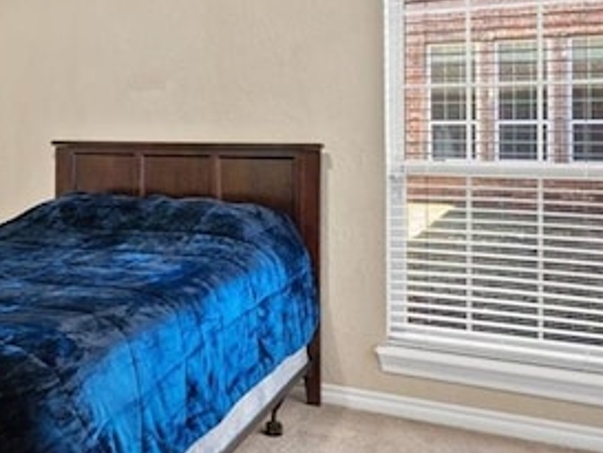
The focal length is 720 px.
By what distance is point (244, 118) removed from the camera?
11.3ft

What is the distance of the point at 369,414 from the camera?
3.35 meters

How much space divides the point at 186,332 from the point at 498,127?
1.69 meters

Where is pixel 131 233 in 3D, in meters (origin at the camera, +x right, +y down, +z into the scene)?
(-0.73, 0.03, 3.03)

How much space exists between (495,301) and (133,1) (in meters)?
2.23

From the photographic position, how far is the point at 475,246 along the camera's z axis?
10.5 ft

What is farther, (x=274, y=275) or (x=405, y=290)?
(x=405, y=290)

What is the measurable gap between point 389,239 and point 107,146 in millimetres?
1504

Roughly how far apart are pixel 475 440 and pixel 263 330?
1062mm

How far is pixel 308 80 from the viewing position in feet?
10.9

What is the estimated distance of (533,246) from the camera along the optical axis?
3115 mm

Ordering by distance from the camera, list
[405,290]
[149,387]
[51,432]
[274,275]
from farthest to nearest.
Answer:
[405,290], [274,275], [149,387], [51,432]

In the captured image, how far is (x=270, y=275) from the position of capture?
277 centimetres

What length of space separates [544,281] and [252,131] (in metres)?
1.39

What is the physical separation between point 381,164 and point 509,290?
715 mm

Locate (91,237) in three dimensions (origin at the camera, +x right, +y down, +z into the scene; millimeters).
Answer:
(-888, 49, 2985)

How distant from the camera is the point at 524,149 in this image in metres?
3.09

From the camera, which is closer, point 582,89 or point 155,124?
point 582,89

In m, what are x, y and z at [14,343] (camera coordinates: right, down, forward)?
(-0.65, 0.26, 1.59)

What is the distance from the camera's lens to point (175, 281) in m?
2.23

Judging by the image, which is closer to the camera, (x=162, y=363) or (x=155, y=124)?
(x=162, y=363)

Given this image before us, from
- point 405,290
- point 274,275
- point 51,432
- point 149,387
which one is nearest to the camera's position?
point 51,432

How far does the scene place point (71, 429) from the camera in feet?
4.87
